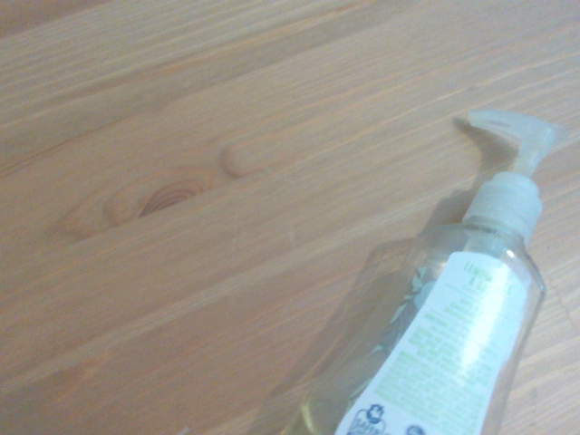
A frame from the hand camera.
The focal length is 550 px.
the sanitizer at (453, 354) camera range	199 mm.
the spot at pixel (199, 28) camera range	266 mm.
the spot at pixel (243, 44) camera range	266 mm.
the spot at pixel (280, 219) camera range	245 mm.
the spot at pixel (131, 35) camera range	262 mm.
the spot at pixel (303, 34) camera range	270 mm.
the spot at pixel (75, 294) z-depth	230 mm.
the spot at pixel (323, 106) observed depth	261 mm.
